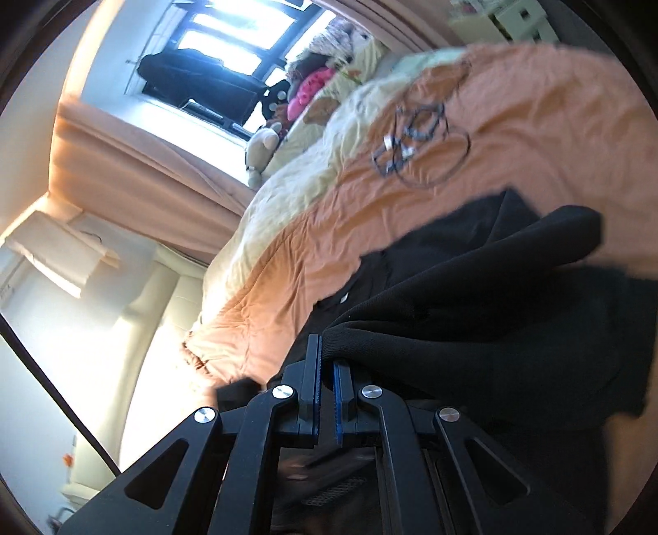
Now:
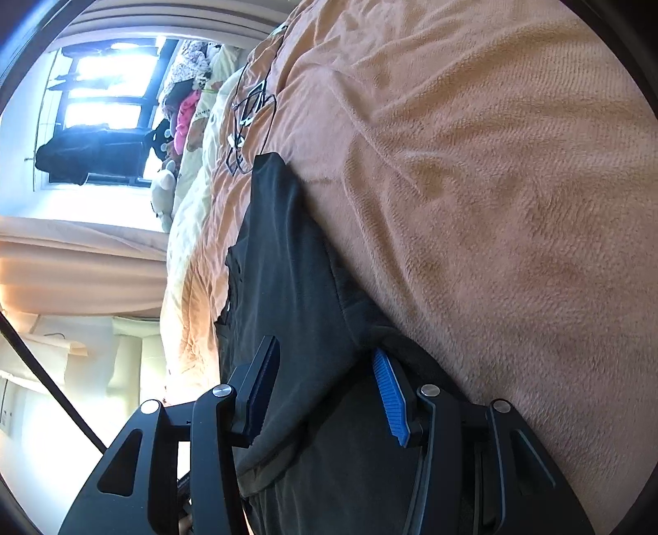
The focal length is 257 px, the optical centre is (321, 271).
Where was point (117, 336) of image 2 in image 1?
[155, 263]
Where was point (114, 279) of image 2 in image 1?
[179, 210]
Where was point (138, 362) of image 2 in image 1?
[167, 296]
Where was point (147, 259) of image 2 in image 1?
[221, 205]
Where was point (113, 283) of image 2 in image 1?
[175, 213]
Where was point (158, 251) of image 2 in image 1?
[236, 202]
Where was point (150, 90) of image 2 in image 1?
[275, 47]
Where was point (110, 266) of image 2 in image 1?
[181, 195]
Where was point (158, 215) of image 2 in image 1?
[249, 169]
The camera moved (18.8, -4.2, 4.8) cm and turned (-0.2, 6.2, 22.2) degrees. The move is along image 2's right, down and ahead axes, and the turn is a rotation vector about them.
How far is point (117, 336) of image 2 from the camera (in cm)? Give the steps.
Match in image 1: (155, 263)
Lens distortion: too large to triangulate
Estimated depth ~ 133.8 cm
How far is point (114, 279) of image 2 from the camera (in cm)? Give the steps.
Match in image 1: (179, 210)
Lens distortion: too large to triangulate
Estimated depth ~ 116.6 cm
